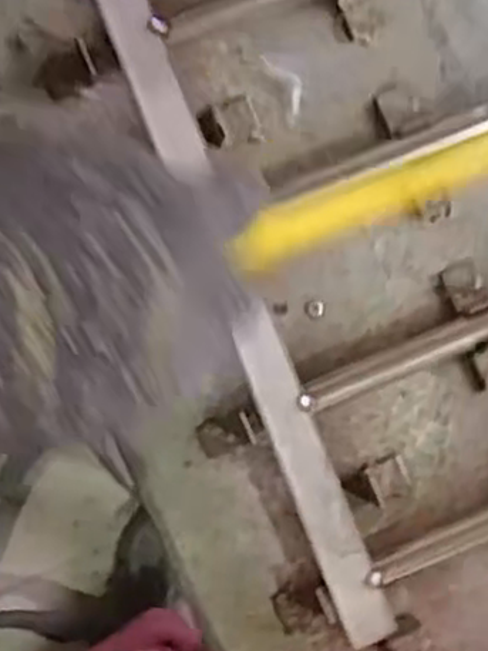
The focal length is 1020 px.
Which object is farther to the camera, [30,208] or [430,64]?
[430,64]

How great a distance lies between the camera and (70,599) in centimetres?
134.2

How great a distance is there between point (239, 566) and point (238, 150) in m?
0.219

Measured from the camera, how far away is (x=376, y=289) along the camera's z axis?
55.3 cm

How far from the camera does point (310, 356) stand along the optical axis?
1.798 feet

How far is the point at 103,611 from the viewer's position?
136.7cm

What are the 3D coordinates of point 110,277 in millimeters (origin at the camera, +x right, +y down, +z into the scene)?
(-37, -13, 295)

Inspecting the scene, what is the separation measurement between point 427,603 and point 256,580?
0.096 metres

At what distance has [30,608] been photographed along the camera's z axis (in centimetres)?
133.0

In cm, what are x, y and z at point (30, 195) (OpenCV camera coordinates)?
(-6.0, -3.6, 30.2)

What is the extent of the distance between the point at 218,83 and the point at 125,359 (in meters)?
0.283

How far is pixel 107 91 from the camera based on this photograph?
1.772 ft

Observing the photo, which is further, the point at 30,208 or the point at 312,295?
the point at 312,295

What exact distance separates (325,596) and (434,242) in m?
0.198

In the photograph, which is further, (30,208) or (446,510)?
(446,510)

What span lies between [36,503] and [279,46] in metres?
0.983

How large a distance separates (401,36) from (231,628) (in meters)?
0.329

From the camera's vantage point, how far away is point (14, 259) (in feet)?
0.945

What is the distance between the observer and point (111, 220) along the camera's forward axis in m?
0.303

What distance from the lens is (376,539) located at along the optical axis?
0.546m

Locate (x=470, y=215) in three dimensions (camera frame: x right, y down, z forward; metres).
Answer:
(0.122, -0.059, 0.550)
